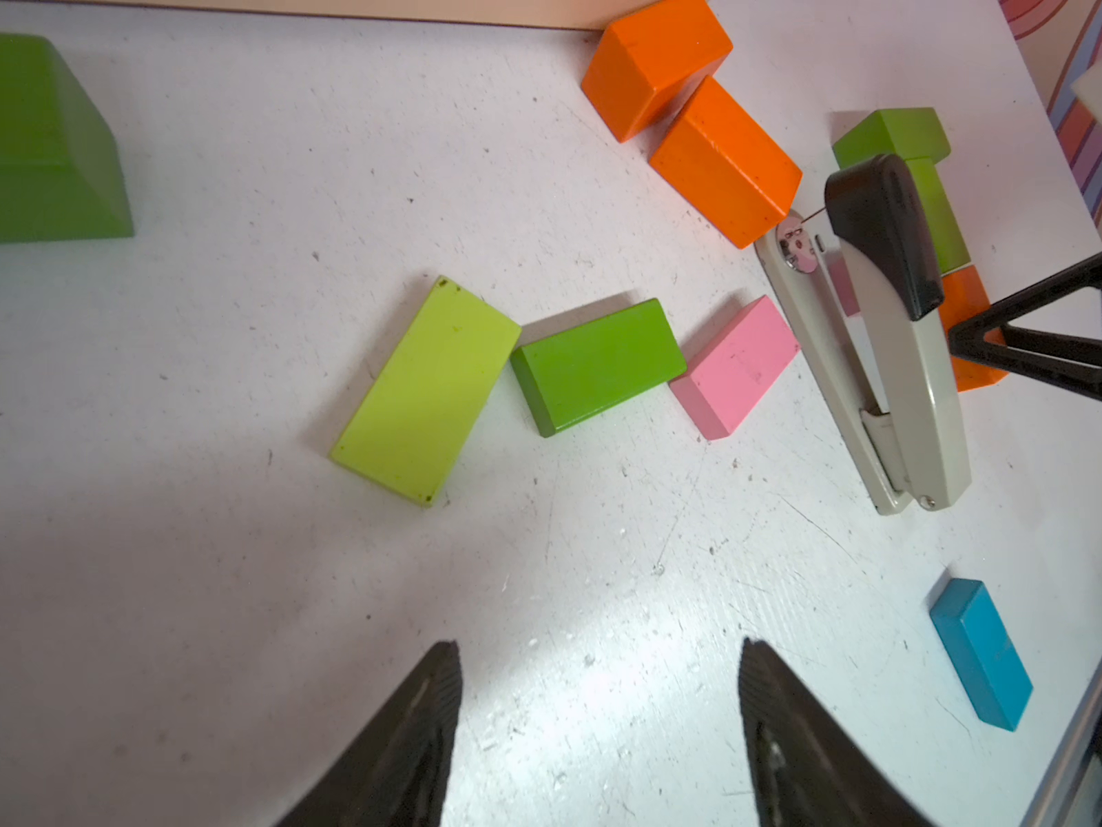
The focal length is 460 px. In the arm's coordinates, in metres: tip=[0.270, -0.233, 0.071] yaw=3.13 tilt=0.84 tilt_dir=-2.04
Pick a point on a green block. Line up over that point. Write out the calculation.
Green block: pixel (403, 437)
Where the gripper would land: (516, 624)
Gap right in the picture ≈ -0.039 m
Gap up in the picture ≈ 0.051 m
Picture right, in the arm's axes = (cos(yaw), sin(yaw)) = (cos(3.13), sin(3.13)) = (-1.000, 0.012)
Picture up, in the arm's axes = (-sin(yaw), cos(yaw)) = (-0.012, -1.000)
Move = gap right · picture right + gap up · picture up = -0.039 · (-1.000, 0.012) + 0.051 · (-0.012, -1.000) = (0.038, -0.051) m
Goal = tip + move = (0.270, -0.233) + (0.038, -0.051) = (0.308, -0.284) m
Length of the move = √(0.038² + (-0.051)²) = 0.064 m
Lined up before the move (within 0.02 m)? 0.064 ≥ 0.02, so no
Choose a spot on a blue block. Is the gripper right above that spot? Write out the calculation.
Blue block: pixel (963, 613)
Where the gripper would land: (516, 624)
Gap right in the picture ≈ 0.214 m
Gap up in the picture ≈ -0.009 m (measured parallel to the ground, though from here the point appears above the landing spot)
Picture right, in the arm's axes = (cos(yaw), sin(yaw)) = (cos(3.13), sin(3.13)) = (-1.000, 0.012)
Picture up, in the arm's axes = (-sin(yaw), cos(yaw)) = (-0.012, -1.000)
Move = gap right · picture right + gap up · picture up = 0.214 · (-1.000, 0.012) + (-0.009) · (-0.012, -1.000) = (-0.214, 0.012) m
Goal = tip + move = (0.270, -0.233) + (-0.214, 0.012) = (0.056, -0.221) m
Length of the move = √((-0.214)² + 0.012²) = 0.214 m
Lined up (within 0.02 m)? 0.214 ≥ 0.02, so no
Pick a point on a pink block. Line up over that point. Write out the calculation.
Pink block: pixel (734, 371)
Where the gripper would land: (516, 624)
Gap right in the picture ≈ 0.081 m
Gap up in the picture ≈ 0.085 m
Picture right, in the arm's axes = (cos(yaw), sin(yaw)) = (cos(3.13), sin(3.13)) = (-1.000, 0.012)
Picture up, in the arm's axes = (-sin(yaw), cos(yaw)) = (-0.012, -1.000)
Move = gap right · picture right + gap up · picture up = 0.081 · (-1.000, 0.012) + 0.085 · (-0.012, -1.000) = (-0.082, -0.084) m
Goal = tip + move = (0.270, -0.233) + (-0.082, -0.084) = (0.188, -0.317) m
Length of the move = √((-0.082)² + (-0.084)²) = 0.117 m
Lined up before the move (within 0.02 m)? 0.117 ≥ 0.02, so no
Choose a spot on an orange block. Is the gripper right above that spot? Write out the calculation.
Orange block: pixel (720, 159)
Where the gripper would land: (516, 624)
Gap right in the picture ≈ 0.071 m
Gap up in the picture ≈ 0.165 m
Picture right, in the arm's axes = (cos(yaw), sin(yaw)) = (cos(3.13), sin(3.13)) = (-1.000, 0.012)
Picture up, in the arm's axes = (-sin(yaw), cos(yaw)) = (-0.012, -1.000)
Move = gap right · picture right + gap up · picture up = 0.071 · (-1.000, 0.012) + 0.165 · (-0.012, -1.000) = (-0.073, -0.164) m
Goal = tip + move = (0.270, -0.233) + (-0.073, -0.164) = (0.197, -0.397) m
Length of the move = √((-0.073)² + (-0.164)²) = 0.180 m
Lined up (within 0.02 m)? 0.180 ≥ 0.02, so no
